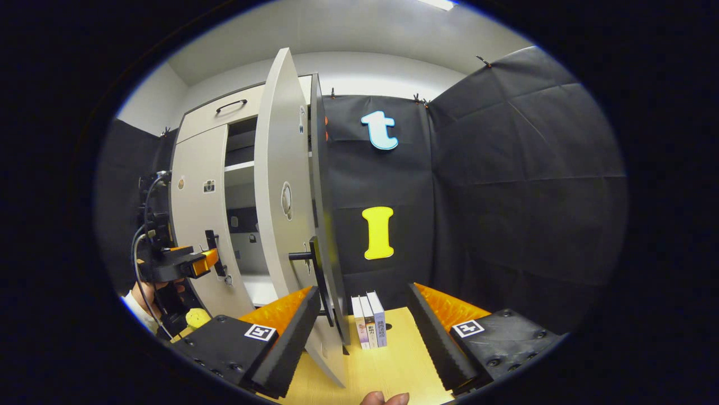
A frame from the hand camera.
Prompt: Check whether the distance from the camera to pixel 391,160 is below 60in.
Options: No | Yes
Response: Yes

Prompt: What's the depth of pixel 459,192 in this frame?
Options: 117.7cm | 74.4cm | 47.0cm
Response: 74.4cm

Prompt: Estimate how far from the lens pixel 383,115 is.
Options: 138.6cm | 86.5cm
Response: 86.5cm

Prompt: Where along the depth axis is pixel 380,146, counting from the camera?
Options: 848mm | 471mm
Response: 848mm

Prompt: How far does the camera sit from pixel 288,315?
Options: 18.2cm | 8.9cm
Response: 8.9cm

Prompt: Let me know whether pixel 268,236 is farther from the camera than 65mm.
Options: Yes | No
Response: Yes

